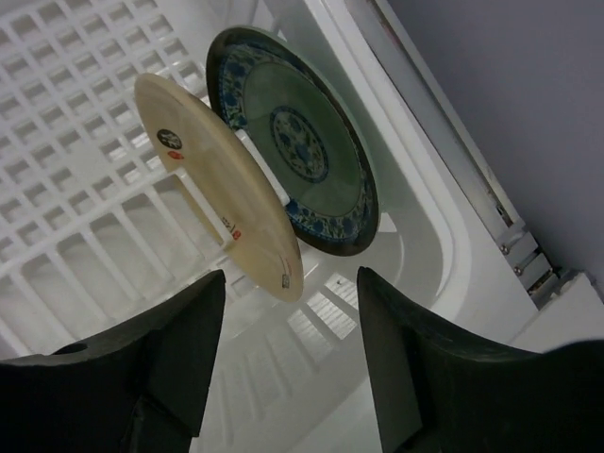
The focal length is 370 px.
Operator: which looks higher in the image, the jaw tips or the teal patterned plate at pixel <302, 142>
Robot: the teal patterned plate at pixel <302, 142>
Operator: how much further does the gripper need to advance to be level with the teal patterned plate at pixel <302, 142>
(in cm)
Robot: 10.6
